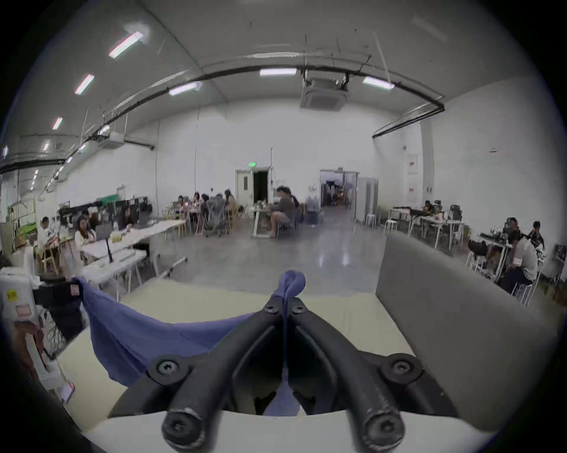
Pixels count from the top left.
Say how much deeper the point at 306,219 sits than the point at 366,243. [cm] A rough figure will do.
around 206 centimeters
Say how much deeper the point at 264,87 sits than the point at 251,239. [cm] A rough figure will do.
around 65 centimeters
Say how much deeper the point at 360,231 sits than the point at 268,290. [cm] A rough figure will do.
around 305 centimeters
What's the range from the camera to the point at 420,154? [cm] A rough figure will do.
around 503 centimeters
